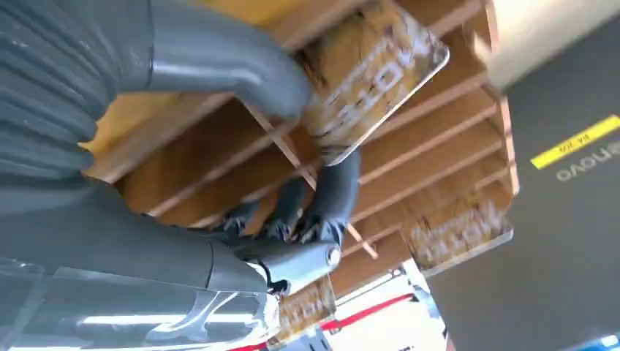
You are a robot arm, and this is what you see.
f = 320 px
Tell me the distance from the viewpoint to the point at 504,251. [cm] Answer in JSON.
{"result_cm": 28.0}
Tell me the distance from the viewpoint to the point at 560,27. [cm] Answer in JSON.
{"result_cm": 30.0}
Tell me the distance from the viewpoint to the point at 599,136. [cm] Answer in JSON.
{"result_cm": 27.7}
